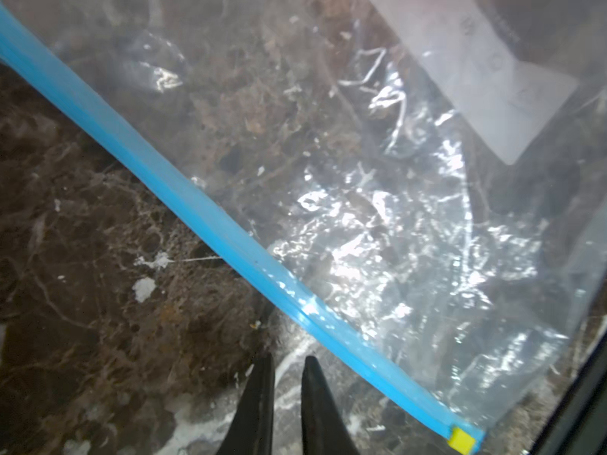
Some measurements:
(1) Compute the depth of the blue zip strip at (176, 189) in camera coordinates. In inches, please.
Solution: 4.0 in
(2) Work out how far the yellow slider at (459, 438) is from the camera's viewpoint. In inches, please.
Solution: 5.7 in
(3) From the camera, how far is point (114, 304)? In inches, please.
Solution: 3.8 in
(4) camera to point (426, 99) distance pls
In inches, please.
Solution: 5.6 in
(5) What depth does the camera see point (409, 343) at? In inches, please.
Solution: 5.5 in
(6) Let me know the depth of point (263, 199). In inches, please.
Solution: 4.6 in
(7) Is the separation between point (63, 397) and the camera under 2 in?
Solution: no
(8) Looking at this photo, what's the depth of point (71, 236)? In inches, please.
Solution: 3.7 in
